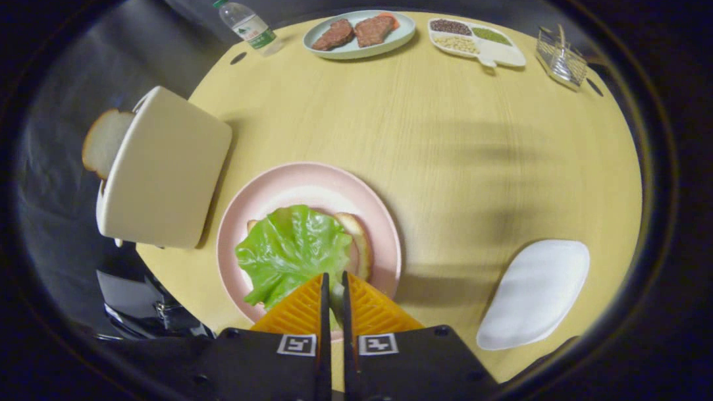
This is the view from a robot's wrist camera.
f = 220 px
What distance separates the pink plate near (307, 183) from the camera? ~22.5 centimeters
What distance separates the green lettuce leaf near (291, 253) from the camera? ~18.1 centimeters
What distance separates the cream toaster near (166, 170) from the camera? ~18.5 centimeters
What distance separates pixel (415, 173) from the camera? ~21.1 centimeters
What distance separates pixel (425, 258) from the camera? ~18.8 centimeters
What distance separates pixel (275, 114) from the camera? ~28.6 centimeters
